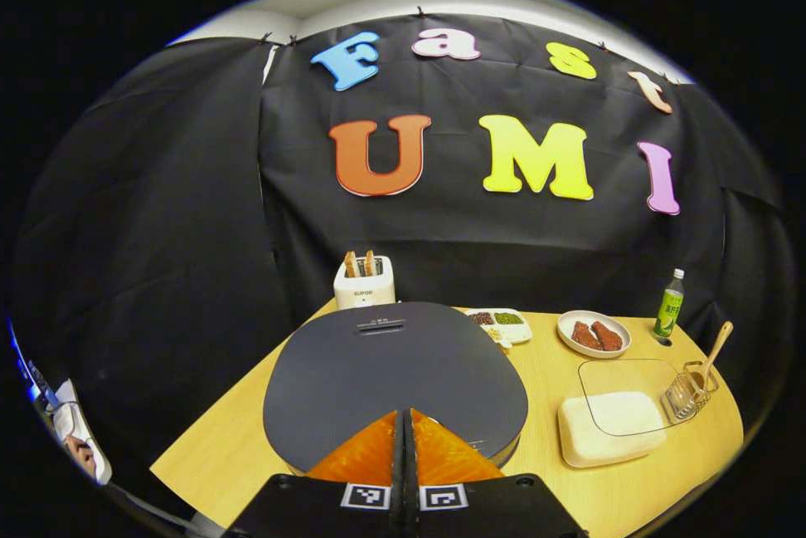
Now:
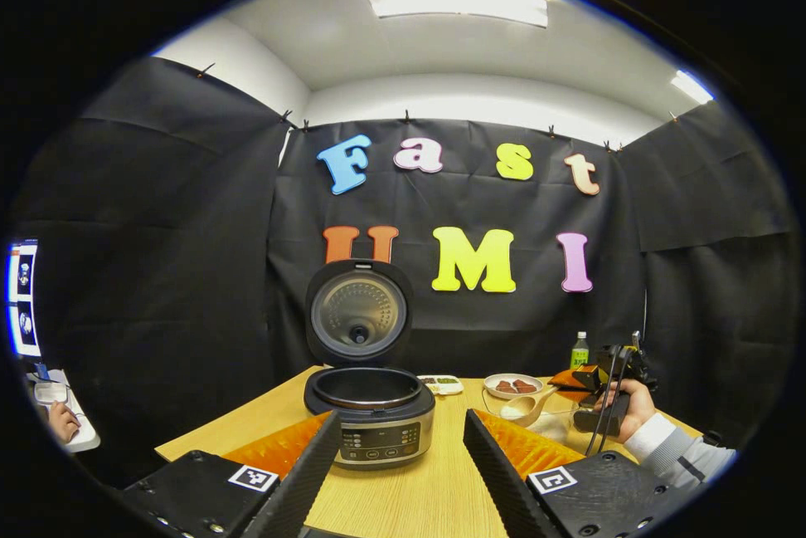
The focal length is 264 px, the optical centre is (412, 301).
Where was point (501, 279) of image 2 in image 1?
[575, 182]
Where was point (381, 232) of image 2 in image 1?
[406, 123]
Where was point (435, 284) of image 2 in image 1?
[488, 183]
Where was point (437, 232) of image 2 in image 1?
[485, 121]
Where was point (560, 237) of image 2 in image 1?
[641, 146]
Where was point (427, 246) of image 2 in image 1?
[473, 136]
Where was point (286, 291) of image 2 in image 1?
[290, 207]
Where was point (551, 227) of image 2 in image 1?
[628, 133]
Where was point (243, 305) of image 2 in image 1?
[240, 240]
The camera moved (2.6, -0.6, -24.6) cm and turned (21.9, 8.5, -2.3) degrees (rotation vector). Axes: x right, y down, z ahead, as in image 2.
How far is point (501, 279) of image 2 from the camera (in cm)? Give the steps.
In image 1: (575, 182)
Lens distortion: too large to triangulate
Depth: about 97.8 cm
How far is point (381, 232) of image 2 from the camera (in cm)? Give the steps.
In image 1: (406, 123)
Lens distortion: too large to triangulate
Depth: about 99.7 cm
